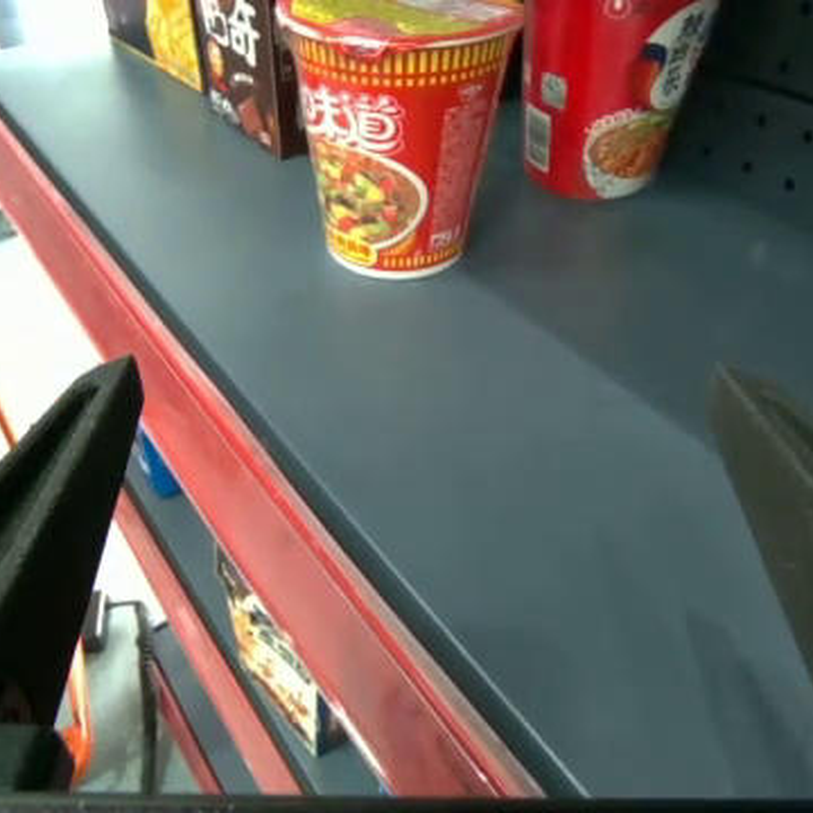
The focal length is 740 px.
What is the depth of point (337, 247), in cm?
38.6
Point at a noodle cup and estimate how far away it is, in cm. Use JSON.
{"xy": [608, 77], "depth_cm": 38.0}
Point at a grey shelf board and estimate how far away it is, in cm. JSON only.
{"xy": [473, 403], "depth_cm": 31.7}
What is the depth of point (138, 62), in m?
0.570
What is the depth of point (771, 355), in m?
0.333
